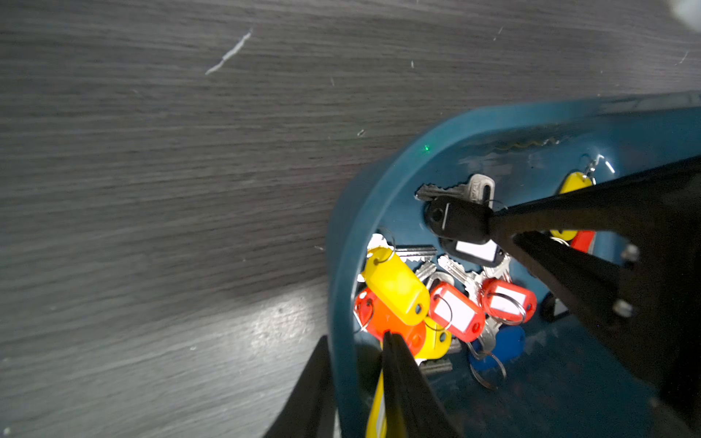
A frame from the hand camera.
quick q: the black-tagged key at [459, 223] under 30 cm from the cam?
Yes

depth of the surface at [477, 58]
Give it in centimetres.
13.3 cm

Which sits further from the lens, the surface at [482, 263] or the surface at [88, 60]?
The surface at [482, 263]

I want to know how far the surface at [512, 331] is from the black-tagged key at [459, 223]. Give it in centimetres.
8.9 cm

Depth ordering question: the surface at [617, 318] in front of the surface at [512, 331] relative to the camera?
Yes

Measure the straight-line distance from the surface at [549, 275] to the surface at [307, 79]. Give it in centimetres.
12.6 cm

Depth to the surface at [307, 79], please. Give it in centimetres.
10.6 cm

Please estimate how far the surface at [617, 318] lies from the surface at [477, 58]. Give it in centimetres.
12.5 cm

